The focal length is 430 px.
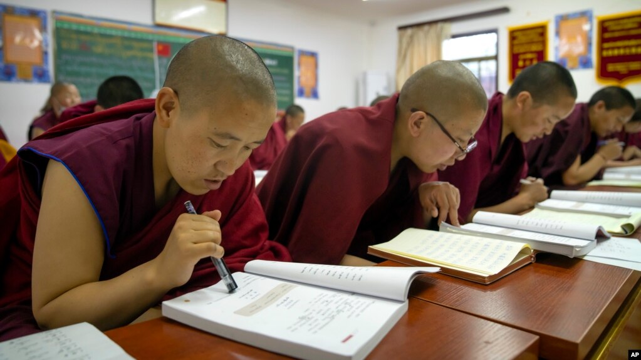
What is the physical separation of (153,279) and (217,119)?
0.31 metres

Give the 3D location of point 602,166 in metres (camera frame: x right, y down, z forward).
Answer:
(1.83, -0.09, 2.82)

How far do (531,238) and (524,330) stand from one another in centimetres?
51

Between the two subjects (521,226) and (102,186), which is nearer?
(102,186)

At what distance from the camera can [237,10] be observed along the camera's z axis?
558cm

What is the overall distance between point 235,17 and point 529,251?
17.4 feet

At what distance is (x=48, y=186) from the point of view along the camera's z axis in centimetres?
76

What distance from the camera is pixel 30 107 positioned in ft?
13.3

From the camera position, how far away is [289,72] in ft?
20.2

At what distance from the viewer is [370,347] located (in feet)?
1.81

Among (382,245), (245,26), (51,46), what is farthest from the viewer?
(245,26)

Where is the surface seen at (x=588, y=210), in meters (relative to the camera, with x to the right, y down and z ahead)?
(0.97, 0.11, 1.57)

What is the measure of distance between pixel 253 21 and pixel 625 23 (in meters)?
4.46

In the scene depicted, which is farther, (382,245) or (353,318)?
(382,245)

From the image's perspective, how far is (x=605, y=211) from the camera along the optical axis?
156 cm

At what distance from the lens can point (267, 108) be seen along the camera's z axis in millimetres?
857

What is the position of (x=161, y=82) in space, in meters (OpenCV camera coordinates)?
(-1.80, -1.10, 4.91)

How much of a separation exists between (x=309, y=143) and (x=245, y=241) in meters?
0.45

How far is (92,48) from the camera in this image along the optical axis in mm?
4348

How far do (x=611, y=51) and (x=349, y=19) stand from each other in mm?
3671

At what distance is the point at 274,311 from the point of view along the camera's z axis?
0.65 meters

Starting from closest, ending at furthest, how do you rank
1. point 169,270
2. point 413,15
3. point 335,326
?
point 335,326
point 169,270
point 413,15

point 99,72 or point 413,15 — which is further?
point 413,15
